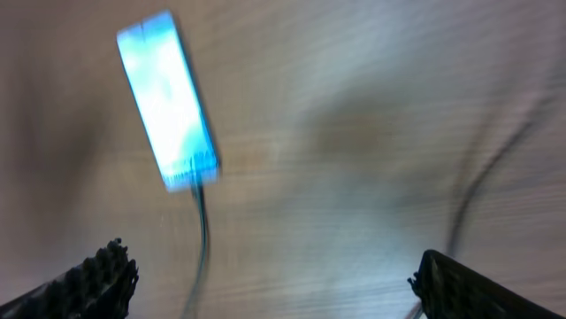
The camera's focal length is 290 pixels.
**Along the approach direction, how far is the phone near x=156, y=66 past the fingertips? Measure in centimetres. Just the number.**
24.5

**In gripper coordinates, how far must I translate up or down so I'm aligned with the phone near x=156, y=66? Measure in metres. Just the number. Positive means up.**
+0.034

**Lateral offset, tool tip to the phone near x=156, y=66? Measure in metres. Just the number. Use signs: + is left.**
+0.134

